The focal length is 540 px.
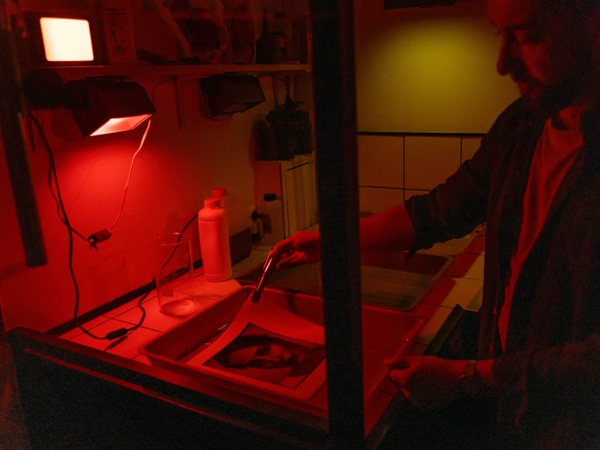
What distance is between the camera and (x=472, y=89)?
189 centimetres

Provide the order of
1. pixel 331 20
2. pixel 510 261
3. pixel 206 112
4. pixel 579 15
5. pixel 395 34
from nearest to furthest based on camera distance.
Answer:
pixel 331 20, pixel 579 15, pixel 510 261, pixel 206 112, pixel 395 34

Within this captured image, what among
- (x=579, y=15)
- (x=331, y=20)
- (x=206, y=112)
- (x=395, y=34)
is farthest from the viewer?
(x=395, y=34)

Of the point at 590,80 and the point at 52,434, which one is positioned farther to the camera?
the point at 52,434

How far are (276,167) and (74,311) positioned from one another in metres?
0.85

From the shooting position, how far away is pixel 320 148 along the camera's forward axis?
21.9 inches

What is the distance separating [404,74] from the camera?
78.3 inches

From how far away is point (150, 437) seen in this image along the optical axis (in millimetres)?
971

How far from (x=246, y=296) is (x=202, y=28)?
73 cm

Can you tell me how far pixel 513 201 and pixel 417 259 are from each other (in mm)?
734

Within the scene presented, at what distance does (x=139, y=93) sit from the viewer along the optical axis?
50.6 inches

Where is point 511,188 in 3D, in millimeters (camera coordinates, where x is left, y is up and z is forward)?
(-397, 69, 1001)

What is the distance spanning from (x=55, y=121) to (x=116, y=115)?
152 mm

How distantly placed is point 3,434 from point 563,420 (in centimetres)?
115

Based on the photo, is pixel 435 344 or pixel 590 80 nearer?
pixel 590 80

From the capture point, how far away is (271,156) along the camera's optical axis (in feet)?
6.05

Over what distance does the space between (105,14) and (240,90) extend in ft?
1.56

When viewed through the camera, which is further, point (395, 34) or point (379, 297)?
point (395, 34)

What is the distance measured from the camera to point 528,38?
2.83 ft

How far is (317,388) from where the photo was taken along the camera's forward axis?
3.28 ft

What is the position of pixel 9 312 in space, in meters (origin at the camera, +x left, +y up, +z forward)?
(0.64, -0.19, 1.19)

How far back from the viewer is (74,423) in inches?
43.9

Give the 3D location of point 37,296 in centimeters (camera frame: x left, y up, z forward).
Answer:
(60, -16, 124)
